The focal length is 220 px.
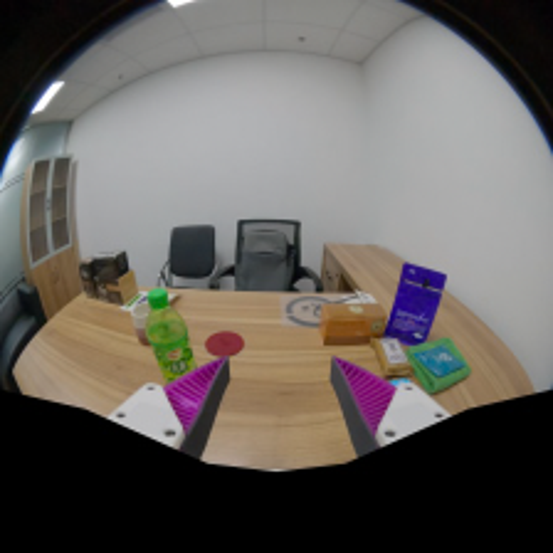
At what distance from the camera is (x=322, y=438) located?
0.252 meters

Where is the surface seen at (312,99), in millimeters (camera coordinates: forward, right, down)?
(1308, 283, -1443)

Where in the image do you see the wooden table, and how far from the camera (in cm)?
(272, 371), 39.5 cm

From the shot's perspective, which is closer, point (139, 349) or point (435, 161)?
point (139, 349)

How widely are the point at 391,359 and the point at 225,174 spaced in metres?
1.640

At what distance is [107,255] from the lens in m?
0.540

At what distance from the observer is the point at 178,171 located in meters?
1.499

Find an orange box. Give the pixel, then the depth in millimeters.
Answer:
(354, 322), 446 millimeters

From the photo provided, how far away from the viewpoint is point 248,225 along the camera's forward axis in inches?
56.07

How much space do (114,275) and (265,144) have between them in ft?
4.695

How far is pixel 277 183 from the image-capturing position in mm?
1574

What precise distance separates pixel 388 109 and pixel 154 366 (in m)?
1.862

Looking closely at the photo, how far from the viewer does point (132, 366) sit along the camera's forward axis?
0.352 meters

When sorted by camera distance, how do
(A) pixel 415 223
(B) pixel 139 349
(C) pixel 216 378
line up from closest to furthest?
(C) pixel 216 378 → (B) pixel 139 349 → (A) pixel 415 223

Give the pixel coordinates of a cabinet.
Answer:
(53,235)

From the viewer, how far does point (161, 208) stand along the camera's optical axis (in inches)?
63.06

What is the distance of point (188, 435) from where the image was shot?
61 millimetres

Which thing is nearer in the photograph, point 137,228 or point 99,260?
point 99,260

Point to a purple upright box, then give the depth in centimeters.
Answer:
(418,302), 43.4 centimeters

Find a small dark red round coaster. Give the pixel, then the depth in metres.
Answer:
(225,341), 0.470 metres

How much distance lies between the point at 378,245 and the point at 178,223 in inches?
63.95

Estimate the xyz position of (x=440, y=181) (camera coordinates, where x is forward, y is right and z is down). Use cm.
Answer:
(74.9, 80.5, -46.4)

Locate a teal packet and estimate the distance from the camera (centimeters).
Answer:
[440,369], 31.1 centimeters
